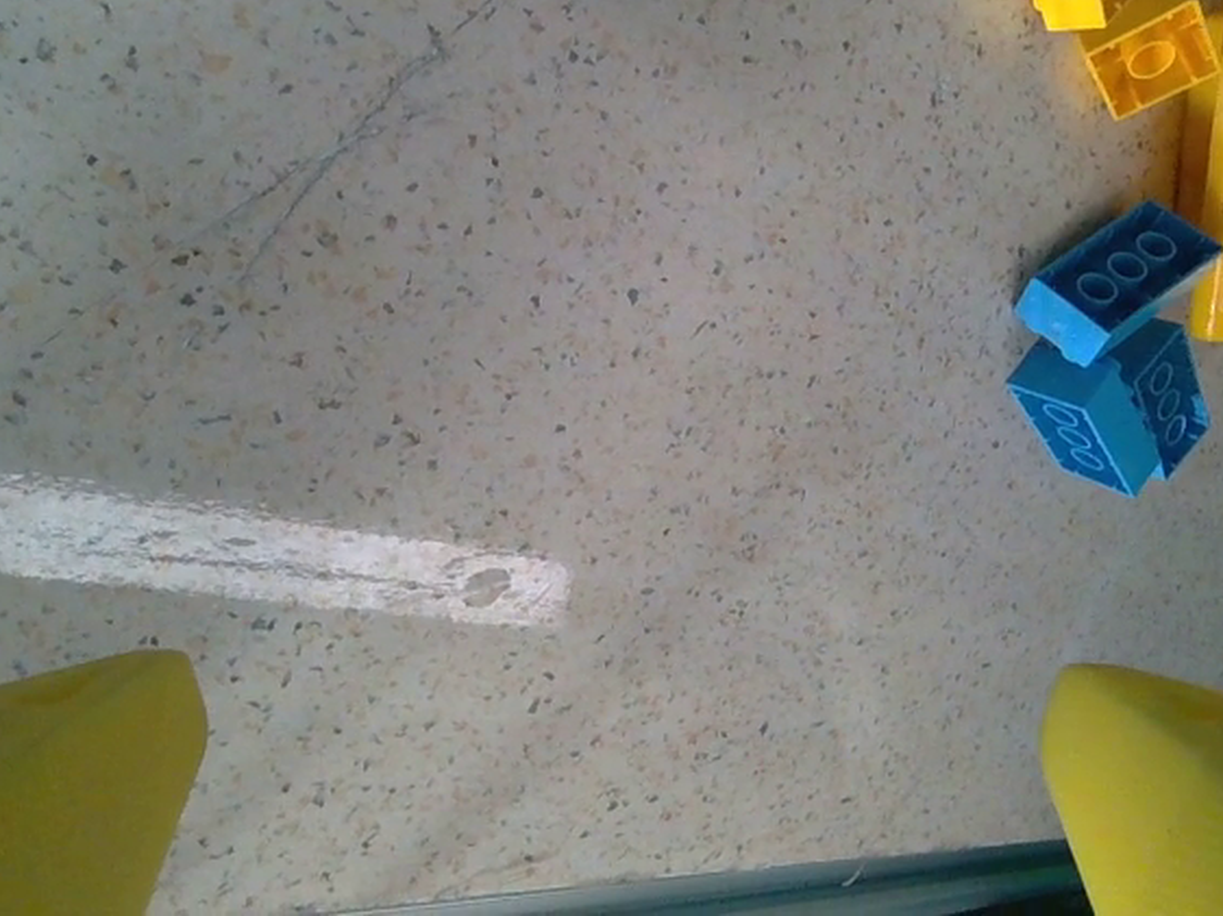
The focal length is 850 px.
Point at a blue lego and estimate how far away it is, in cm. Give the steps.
Pixel: (1093, 296)
Edges: (1086, 242), (1150, 316)
Size in pixels = sqrt((1150 - 1086)^2 + (316 - 242)^2) = 98 px
Real size: about 3.5 cm
Depth = focal length * real size / size in pixels = 850 * 3.5 / 98 = 30.4 cm
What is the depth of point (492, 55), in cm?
18.8
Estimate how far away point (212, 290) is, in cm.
17.5
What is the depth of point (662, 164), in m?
0.217
